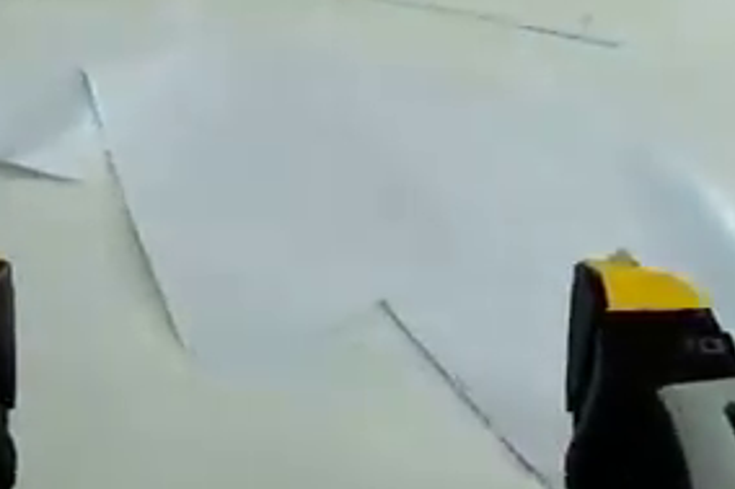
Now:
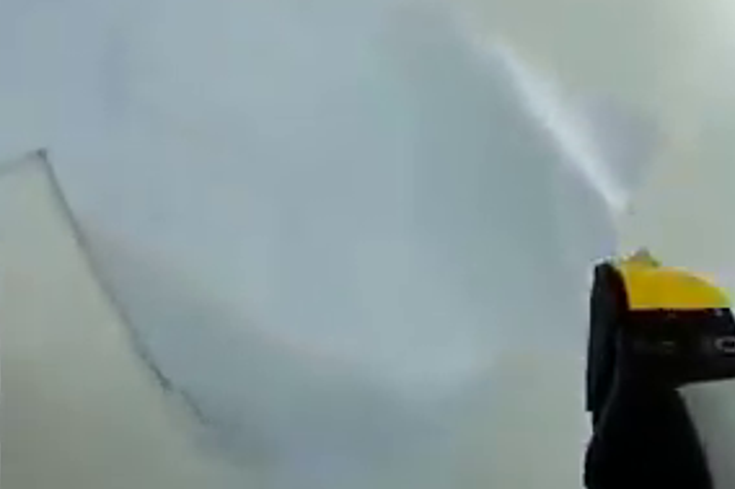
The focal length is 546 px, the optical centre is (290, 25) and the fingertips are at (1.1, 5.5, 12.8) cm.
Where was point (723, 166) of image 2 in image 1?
out of view
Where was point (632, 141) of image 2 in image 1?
out of view
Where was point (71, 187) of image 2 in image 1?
[420, 330]
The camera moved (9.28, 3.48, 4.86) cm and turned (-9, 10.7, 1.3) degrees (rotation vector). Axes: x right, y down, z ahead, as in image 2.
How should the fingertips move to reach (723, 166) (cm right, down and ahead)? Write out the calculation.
Same point in image 1: out of view, so can't triangulate
Depth: about 17.3 cm
Right of the camera: about 18.5 cm
Down from the camera: about 6.0 cm
From the fingertips = (right, down, depth) - fingertips = (18.5, 6.0, 17.3) - (1.1, 5.5, 12.8) = (17.4, 0.5, 4.5) cm
Is that point where the fingertips would close? no
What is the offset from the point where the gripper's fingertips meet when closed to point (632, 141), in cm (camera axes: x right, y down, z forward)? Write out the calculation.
Same point in image 1: out of view, so can't triangulate
Depth: about 19.1 cm
Right of the camera: about 14.2 cm
Down from the camera: about 4.8 cm
From the fingertips = (right, down, depth) - fingertips = (14.2, 4.8, 19.1) - (1.1, 5.5, 12.8) = (13.1, -0.7, 6.3) cm
Is that point where the fingertips would close? no
